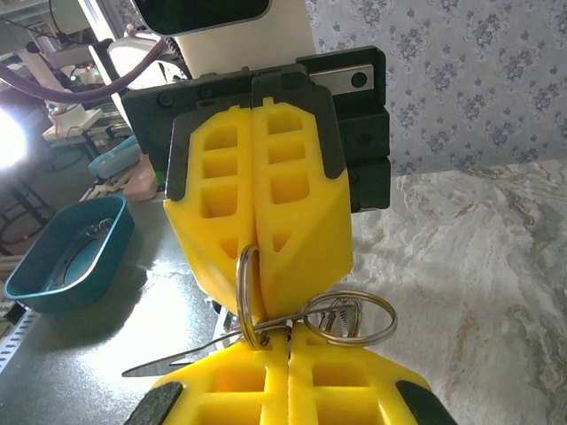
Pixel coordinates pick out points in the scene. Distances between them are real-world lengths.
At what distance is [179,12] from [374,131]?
0.271 feet

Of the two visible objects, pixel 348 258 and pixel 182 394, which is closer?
pixel 182 394

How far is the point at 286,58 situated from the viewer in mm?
139

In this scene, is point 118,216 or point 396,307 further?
point 118,216

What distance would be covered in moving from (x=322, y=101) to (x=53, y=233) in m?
0.76

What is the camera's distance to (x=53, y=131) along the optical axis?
116.7cm

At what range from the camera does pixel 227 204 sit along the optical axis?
0.314 ft

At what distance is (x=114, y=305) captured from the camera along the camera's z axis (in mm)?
576

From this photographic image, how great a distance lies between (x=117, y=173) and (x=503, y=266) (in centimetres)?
85.8

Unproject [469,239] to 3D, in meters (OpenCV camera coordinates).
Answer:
(0.282, 0.041, 0.526)

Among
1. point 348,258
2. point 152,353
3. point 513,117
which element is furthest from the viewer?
point 513,117

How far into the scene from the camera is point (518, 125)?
641 mm

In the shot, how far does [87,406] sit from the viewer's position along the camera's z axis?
454 mm

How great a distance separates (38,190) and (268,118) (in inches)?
135.75

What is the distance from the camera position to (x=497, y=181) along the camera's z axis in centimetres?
60.8

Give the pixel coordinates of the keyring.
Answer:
(354, 317)

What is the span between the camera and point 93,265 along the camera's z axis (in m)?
0.57

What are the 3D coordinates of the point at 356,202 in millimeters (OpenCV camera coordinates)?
(32, -5, 155)
